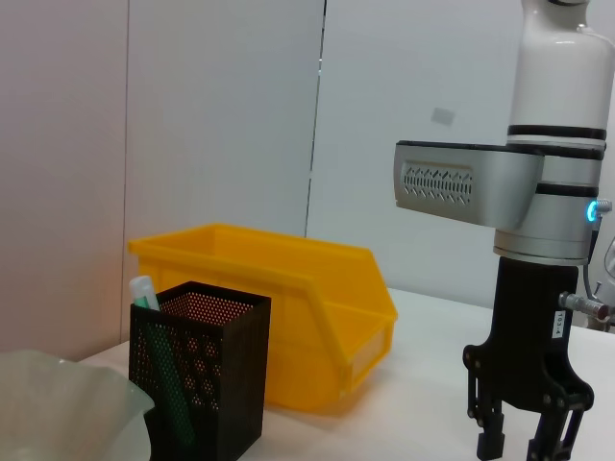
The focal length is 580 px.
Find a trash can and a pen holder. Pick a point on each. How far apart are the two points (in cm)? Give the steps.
Trash can: pixel (280, 307), depth ≈ 46.9 cm
Pen holder: pixel (197, 379), depth ≈ 38.0 cm
Gap in the image plane ≈ 6.1 cm
Depth gap = 46.9 - 38.0 = 8.9 cm
Total distance = √(gap in the image plane² + depth gap²) = √(6.1² + 8.9²) = 10.8 cm
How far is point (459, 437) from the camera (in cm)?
47.4
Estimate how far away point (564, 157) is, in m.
0.332
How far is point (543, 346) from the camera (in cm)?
34.6
